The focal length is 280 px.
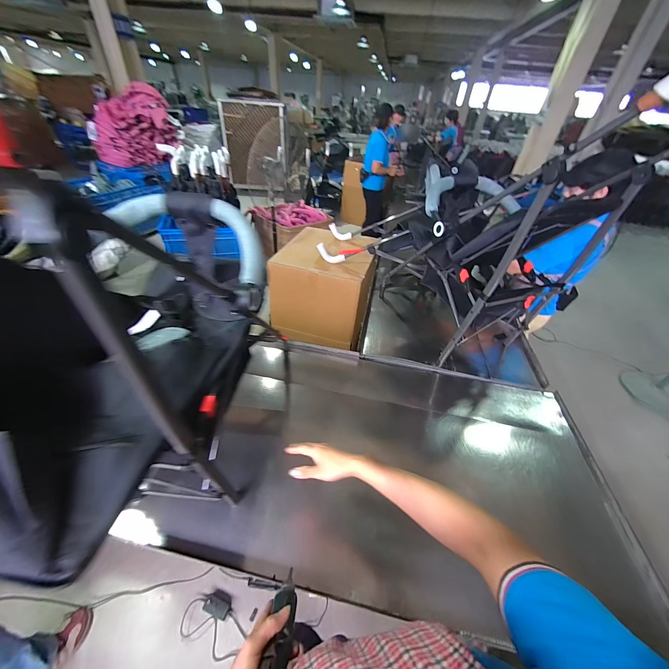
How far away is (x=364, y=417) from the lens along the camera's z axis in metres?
1.001

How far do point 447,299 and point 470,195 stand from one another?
63.9 centimetres

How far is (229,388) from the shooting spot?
67.4 cm

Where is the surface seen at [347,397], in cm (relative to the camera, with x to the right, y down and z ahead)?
(4.5, 22.9, 102.4)

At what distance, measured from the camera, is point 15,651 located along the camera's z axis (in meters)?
0.816

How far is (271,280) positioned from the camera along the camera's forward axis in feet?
5.624

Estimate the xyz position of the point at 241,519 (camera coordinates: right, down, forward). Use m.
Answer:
(-0.249, 0.497, 0.758)

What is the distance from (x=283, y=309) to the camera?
186.2 cm

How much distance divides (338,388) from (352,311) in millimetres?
675

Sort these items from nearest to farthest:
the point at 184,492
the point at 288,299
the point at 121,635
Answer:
the point at 184,492
the point at 121,635
the point at 288,299

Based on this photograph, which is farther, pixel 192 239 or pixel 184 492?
pixel 192 239

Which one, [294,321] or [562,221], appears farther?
[294,321]

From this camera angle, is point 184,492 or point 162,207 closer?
point 184,492

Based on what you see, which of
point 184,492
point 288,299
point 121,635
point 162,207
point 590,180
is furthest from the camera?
point 288,299

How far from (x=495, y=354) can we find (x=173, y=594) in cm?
165.9

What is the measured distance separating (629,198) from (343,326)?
133.4 cm

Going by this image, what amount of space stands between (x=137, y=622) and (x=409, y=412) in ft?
4.134

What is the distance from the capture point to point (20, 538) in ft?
1.019

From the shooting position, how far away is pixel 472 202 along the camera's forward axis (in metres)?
1.401

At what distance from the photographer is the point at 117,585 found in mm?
1107

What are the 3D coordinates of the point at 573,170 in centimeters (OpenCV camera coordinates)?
(99.0, -68.0, 117.4)

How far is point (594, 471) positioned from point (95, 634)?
69.20 inches

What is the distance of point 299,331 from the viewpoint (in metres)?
1.883
